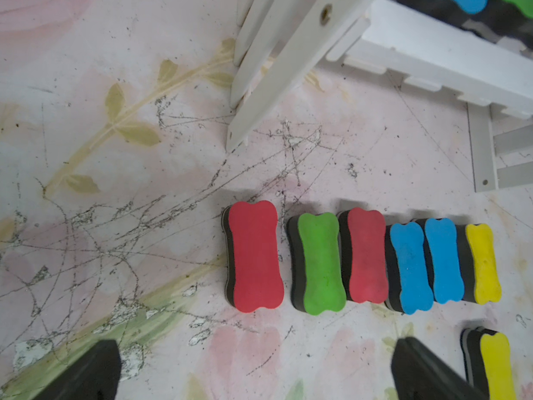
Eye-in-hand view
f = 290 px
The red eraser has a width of 3.5 centimeters.
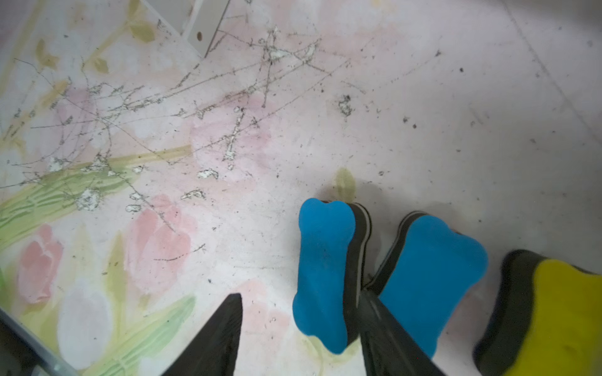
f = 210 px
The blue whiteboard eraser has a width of 3.5 centimeters.
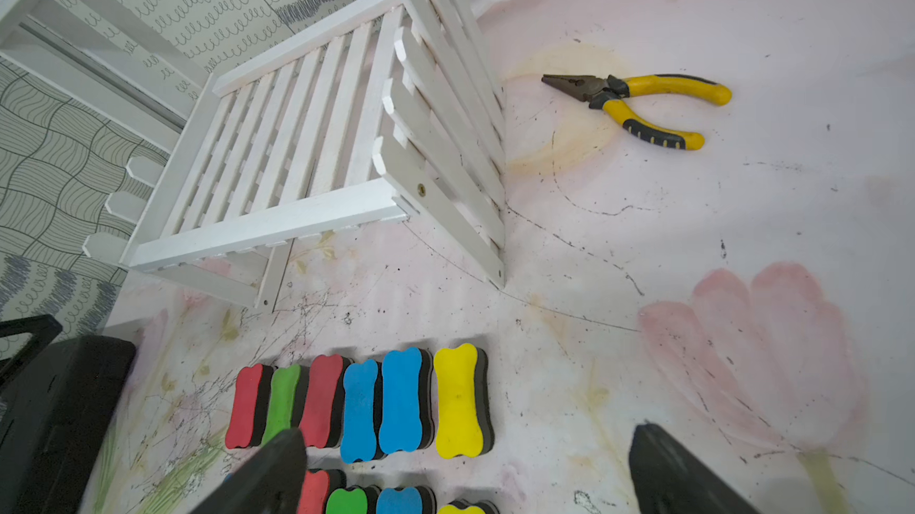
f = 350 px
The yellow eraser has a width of 3.6 centimeters.
